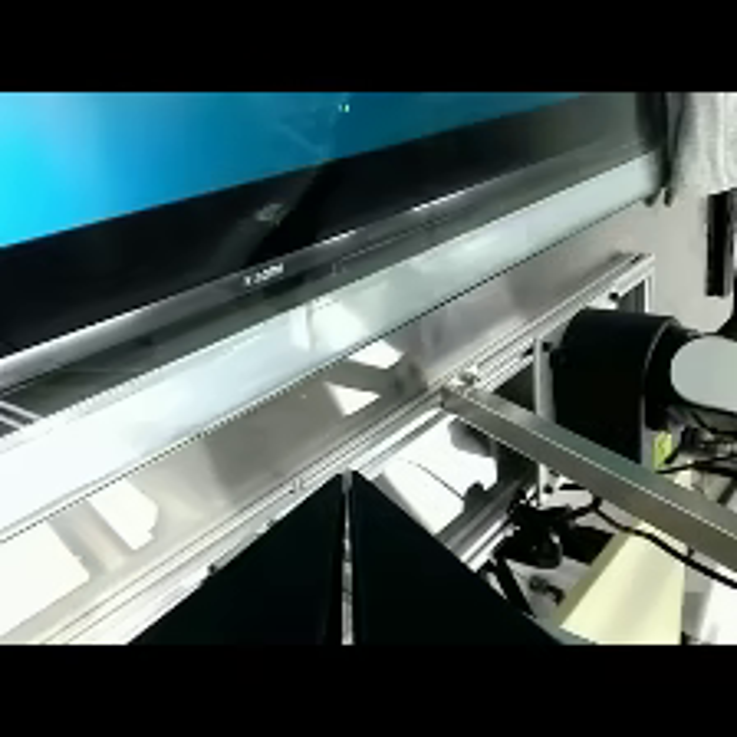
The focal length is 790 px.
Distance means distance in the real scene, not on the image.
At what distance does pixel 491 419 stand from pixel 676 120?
0.458 meters

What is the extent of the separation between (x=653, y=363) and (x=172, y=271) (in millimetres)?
385

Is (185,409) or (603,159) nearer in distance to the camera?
(185,409)

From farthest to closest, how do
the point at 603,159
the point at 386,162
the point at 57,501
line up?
the point at 603,159
the point at 386,162
the point at 57,501

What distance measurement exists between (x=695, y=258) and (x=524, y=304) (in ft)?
1.405

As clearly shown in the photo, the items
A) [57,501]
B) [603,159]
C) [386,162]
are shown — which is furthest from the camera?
[603,159]

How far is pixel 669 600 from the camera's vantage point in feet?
3.137

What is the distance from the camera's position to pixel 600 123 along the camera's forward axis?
0.684 m

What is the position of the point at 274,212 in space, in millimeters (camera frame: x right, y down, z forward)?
(-37, -91, 422)

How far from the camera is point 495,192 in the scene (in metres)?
0.579

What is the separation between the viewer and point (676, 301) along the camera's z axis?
905 mm

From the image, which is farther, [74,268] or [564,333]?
[564,333]

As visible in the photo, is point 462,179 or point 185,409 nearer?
point 185,409

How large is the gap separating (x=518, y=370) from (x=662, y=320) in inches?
4.86

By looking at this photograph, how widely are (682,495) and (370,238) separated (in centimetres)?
22.8

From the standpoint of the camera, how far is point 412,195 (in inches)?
20.11

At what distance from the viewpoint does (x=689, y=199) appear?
2.899ft

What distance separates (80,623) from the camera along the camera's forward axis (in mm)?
350

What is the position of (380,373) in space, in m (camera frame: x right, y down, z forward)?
(0.023, -0.005, 0.496)

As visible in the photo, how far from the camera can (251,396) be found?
40.8 cm

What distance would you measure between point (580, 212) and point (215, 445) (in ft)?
1.379

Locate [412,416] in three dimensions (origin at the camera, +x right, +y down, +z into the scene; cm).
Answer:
(4.4, 2.2, 50.4)

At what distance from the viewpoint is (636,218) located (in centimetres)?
77.5
